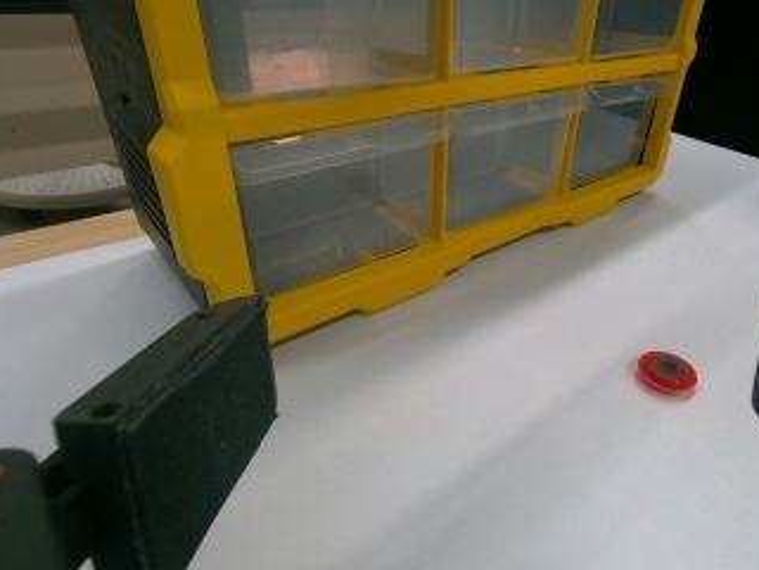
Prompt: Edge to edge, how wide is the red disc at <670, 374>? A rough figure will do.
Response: 29 millimetres

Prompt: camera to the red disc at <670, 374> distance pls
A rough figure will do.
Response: 257 millimetres

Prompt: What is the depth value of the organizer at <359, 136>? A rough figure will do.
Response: 242 millimetres

